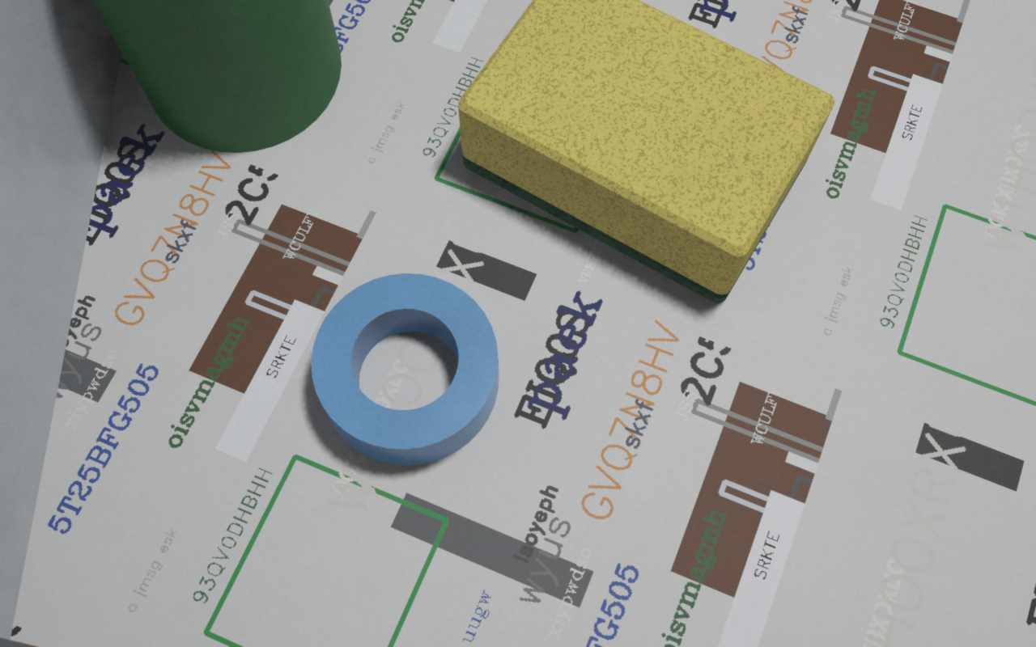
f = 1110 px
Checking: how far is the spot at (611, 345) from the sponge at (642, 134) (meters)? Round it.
Approximately 0.07 m.

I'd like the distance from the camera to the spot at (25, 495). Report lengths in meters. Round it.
Approximately 0.33 m.

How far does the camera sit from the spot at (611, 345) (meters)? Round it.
Approximately 0.35 m.

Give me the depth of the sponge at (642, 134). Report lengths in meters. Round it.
Approximately 0.34 m.

